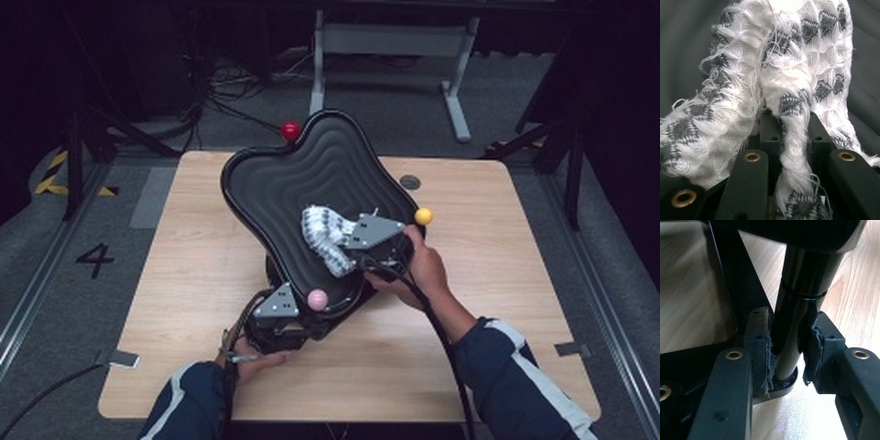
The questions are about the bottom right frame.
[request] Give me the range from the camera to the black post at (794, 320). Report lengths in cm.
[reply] 8.2cm
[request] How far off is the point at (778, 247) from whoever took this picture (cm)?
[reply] 21.9cm
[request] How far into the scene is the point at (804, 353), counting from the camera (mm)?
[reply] 93mm
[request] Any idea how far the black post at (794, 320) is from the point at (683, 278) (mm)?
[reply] 133mm
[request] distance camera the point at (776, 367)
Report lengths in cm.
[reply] 10.0cm
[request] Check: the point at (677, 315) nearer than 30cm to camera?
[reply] yep
